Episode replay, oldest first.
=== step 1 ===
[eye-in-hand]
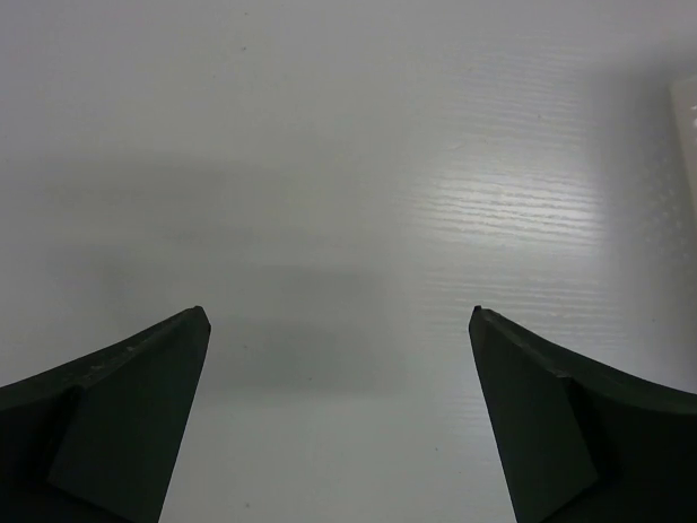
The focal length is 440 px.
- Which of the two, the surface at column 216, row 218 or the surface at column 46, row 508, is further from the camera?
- The surface at column 216, row 218.
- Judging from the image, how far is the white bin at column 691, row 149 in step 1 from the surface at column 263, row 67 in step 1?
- Roughly 23.0 cm.
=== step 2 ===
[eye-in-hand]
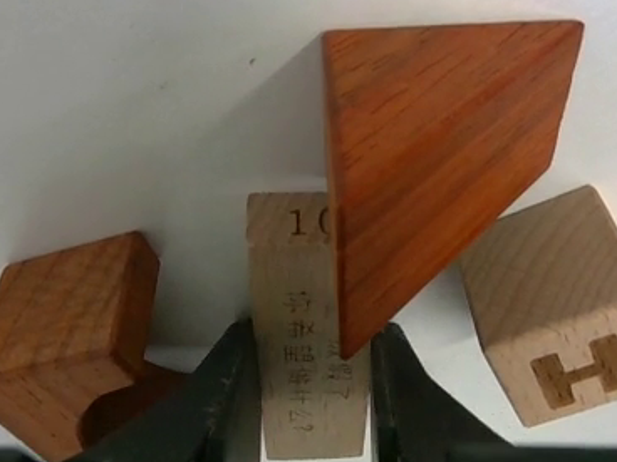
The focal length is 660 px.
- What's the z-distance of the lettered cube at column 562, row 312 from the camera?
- Roughly 11.3 cm.
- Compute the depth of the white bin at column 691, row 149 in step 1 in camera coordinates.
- Roughly 23.0 cm.
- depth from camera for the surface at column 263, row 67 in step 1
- Roughly 22.9 cm.
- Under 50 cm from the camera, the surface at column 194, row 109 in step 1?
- Yes.
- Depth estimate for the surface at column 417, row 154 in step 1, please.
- Roughly 23.3 cm.
